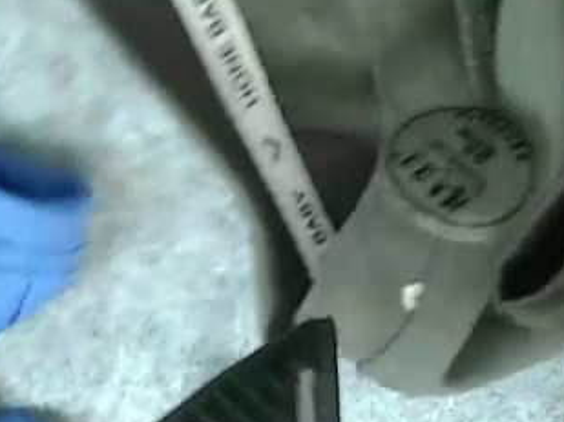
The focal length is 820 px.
Prompt: How far off is the round label at pixel column 460, row 167 from whoever took this picture? Reply in plain English.
Response: The camera is separated from the round label at pixel column 460, row 167 by 141 mm.

Prompt: Any idea how wide the round label at pixel column 460, row 167 is? Reply in plain English.
Response: The span of the round label at pixel column 460, row 167 from edge to edge is 24 mm.

